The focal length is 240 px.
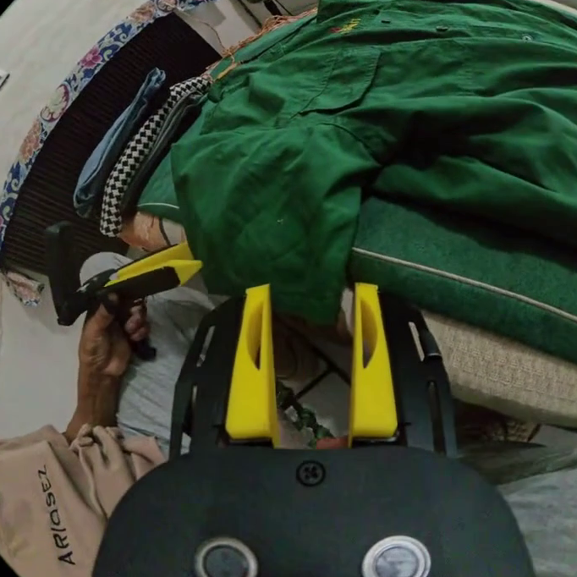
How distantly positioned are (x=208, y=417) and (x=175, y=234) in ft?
1.491

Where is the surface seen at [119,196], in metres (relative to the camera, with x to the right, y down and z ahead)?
(-0.441, -0.233, 0.506)

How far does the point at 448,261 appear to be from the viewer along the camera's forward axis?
4.87 inches

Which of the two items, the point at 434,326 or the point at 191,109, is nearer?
the point at 434,326

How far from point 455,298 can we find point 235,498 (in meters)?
0.145

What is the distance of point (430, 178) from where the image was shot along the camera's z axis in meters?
0.135

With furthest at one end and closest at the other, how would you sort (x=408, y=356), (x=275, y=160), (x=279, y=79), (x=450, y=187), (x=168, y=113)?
(x=168, y=113) > (x=279, y=79) > (x=275, y=160) > (x=450, y=187) > (x=408, y=356)

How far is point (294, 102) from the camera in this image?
0.241 metres

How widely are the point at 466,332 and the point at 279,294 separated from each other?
14.1cm

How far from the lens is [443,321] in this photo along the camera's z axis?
0.433 ft

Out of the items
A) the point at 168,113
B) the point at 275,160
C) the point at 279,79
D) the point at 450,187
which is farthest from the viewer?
the point at 168,113

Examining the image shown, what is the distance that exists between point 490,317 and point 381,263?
3.10 inches

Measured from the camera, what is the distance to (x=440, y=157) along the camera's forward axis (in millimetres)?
129

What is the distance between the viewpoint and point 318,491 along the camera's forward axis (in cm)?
4.0

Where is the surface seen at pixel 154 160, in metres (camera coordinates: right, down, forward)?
(-0.368, -0.339, 0.534)

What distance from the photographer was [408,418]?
0.188 feet

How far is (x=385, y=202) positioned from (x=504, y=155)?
0.307ft

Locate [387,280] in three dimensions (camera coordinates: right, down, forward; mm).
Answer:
(66, -6, 149)

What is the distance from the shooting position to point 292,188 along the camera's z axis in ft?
0.564

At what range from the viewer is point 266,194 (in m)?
0.185

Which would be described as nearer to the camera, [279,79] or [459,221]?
[459,221]

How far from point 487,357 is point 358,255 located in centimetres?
11.3

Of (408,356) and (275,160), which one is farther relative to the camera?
(275,160)
